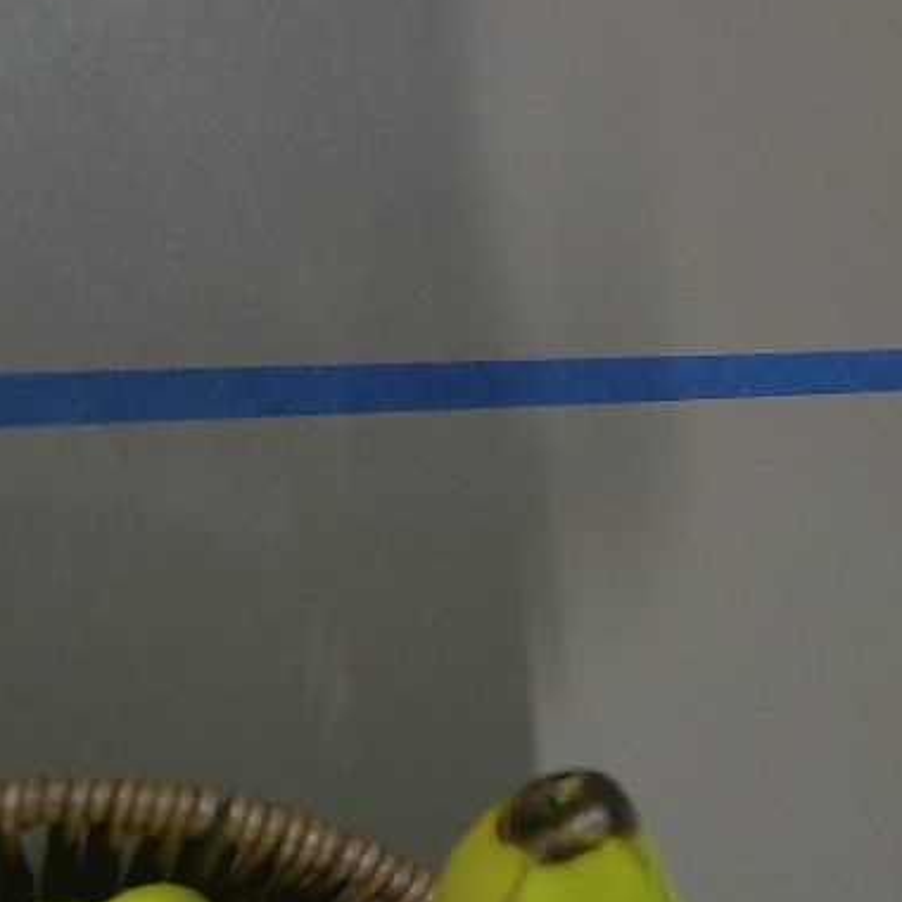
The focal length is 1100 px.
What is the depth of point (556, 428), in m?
0.24
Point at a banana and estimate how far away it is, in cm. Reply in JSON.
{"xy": [554, 893], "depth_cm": 12.8}
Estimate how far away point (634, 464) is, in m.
0.24
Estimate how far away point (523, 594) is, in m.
0.23
